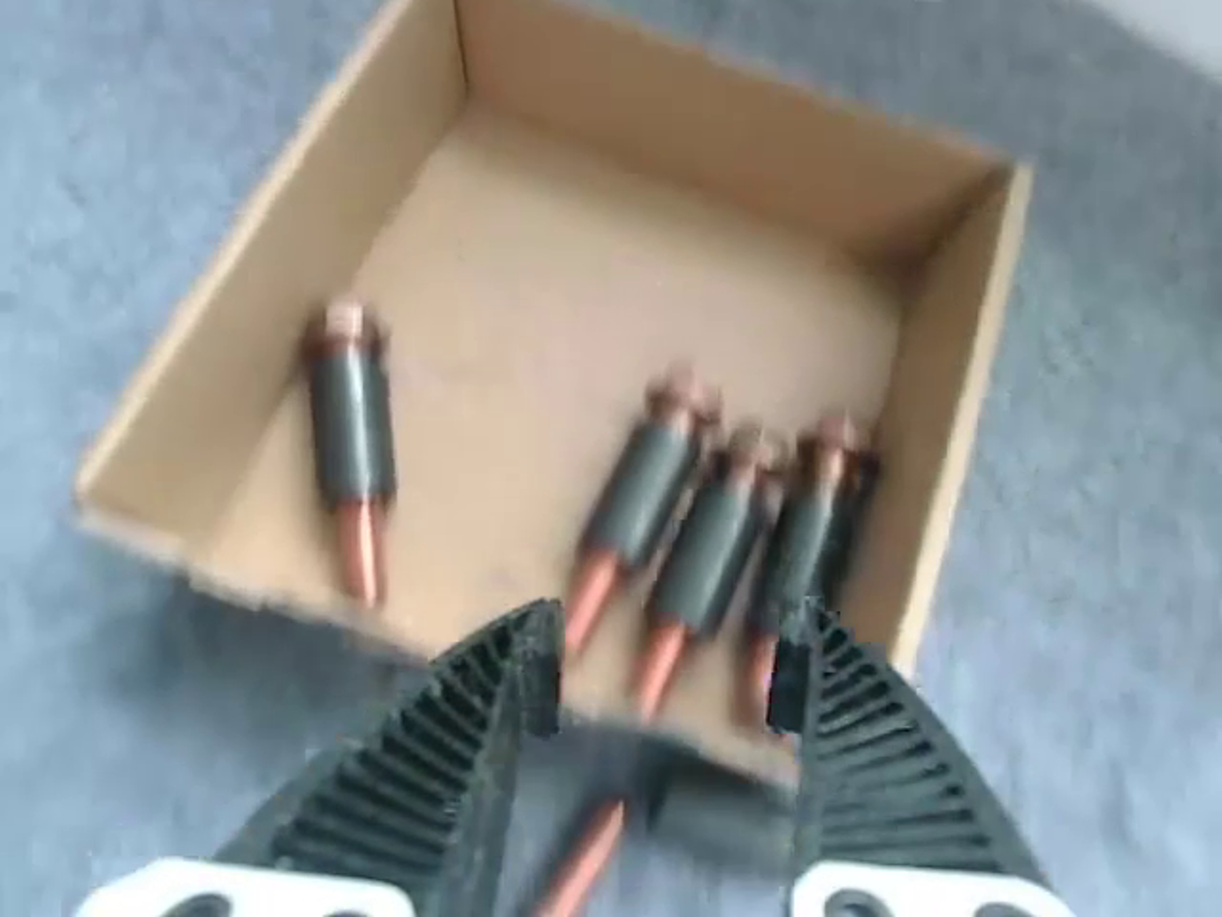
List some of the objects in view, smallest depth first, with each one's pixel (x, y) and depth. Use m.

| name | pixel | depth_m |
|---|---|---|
| black and copper cylinder | [692, 593] | 0.190 |
| black and copper cylinder | [804, 560] | 0.195 |
| black and copper cylinder | [344, 344] | 0.200 |
| black and copper cylinder | [663, 451] | 0.202 |
| cardboard box | [548, 207] | 0.237 |

